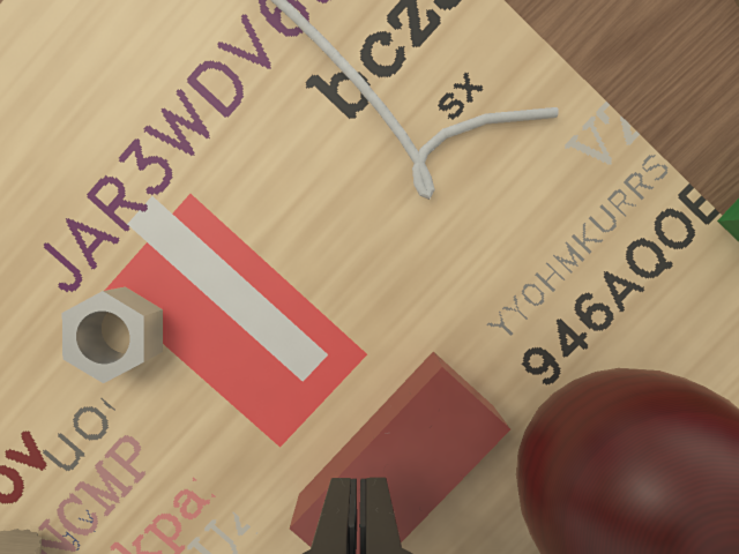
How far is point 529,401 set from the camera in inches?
6.28

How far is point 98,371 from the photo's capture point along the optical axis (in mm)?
145

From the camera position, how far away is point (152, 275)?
0.513 ft

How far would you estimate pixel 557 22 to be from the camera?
0.150 meters

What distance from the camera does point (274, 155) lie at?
0.502ft

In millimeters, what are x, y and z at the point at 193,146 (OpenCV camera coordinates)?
(-59, -44, 153)

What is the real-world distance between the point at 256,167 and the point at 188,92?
0.033 metres

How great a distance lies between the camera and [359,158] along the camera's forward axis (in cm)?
15.3

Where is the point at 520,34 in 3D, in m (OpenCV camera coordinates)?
(0.049, -0.080, 0.150)

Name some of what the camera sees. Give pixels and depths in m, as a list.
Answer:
- ball (632, 468): 0.103 m
- block (411, 448): 0.141 m
- nut (90, 338): 0.151 m

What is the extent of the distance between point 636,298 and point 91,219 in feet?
0.615

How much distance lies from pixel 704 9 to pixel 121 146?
19.8 cm

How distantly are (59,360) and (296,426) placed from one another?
8.5cm

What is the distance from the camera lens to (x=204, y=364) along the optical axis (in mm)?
159

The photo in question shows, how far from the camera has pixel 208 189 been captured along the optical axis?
0.505 feet
